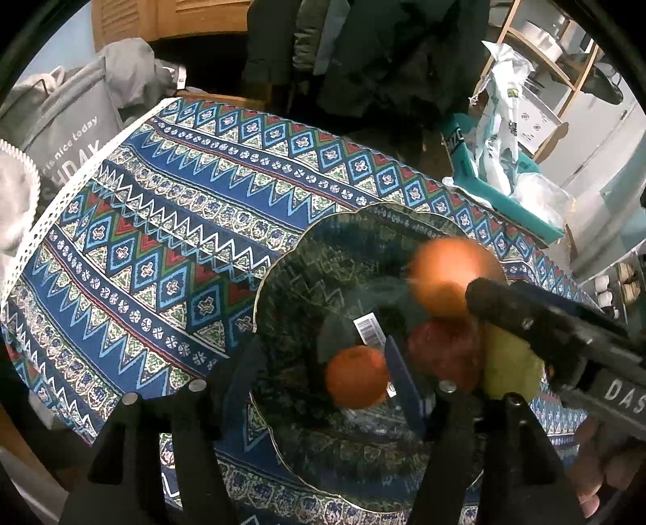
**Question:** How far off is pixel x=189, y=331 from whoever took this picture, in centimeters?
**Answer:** Looks like 17 cm.

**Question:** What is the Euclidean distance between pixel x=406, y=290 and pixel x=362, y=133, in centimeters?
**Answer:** It comes to 64 cm.

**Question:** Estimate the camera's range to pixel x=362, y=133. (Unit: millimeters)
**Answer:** Roughly 671 mm.

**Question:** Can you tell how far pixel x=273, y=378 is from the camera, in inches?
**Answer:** About 7 in.

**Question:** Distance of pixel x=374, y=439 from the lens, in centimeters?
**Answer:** I'd estimate 16 cm.

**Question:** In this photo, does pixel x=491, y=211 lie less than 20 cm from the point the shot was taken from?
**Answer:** no

